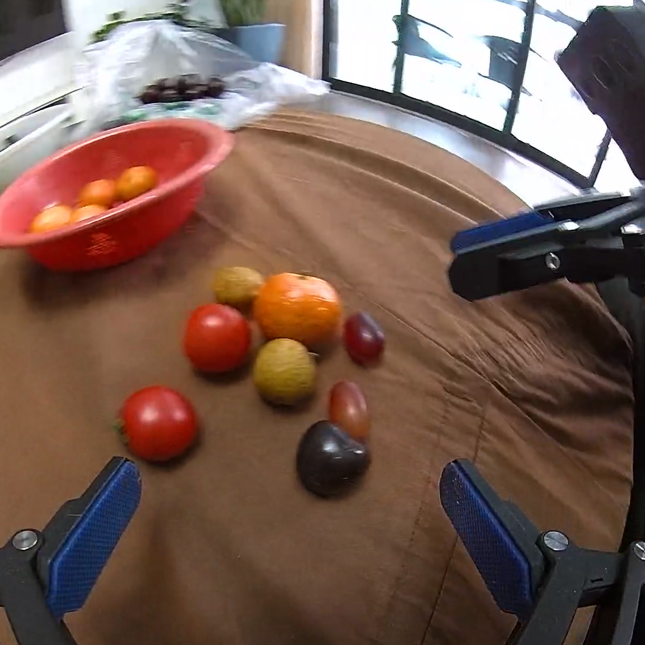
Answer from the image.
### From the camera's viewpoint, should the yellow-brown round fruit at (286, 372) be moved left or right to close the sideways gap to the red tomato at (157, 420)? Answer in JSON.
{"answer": "left"}

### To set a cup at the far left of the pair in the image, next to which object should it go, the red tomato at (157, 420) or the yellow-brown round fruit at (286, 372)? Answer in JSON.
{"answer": "the red tomato"}

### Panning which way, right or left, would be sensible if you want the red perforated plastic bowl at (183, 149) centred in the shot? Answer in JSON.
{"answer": "left"}

